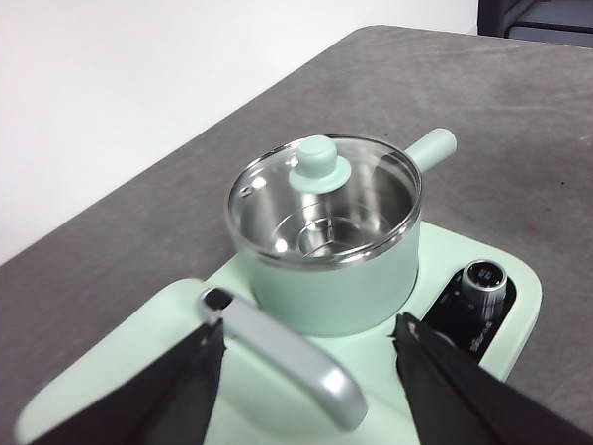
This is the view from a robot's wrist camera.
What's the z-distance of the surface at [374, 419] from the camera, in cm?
27.1 cm
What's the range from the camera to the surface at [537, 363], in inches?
14.6 in
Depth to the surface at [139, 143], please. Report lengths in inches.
27.1 in
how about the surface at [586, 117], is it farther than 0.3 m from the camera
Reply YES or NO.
YES
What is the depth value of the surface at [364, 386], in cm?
29.5 cm
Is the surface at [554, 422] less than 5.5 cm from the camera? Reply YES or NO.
NO
